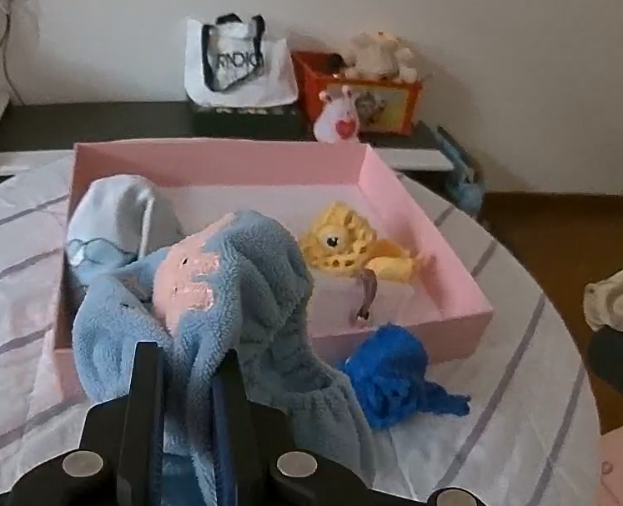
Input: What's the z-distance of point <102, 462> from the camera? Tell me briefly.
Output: 7.3 centimetres from the camera.
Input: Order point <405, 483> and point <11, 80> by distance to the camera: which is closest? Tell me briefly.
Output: Going with point <405, 483>.
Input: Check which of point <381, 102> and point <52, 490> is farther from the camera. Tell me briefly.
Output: It's point <381, 102>.
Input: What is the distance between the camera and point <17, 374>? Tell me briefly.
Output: Approximately 34.9 centimetres.
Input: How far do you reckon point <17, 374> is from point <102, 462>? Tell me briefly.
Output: Looks like 34.0 centimetres.
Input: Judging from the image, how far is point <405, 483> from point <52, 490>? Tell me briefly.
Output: Somewhere around 33.2 centimetres.
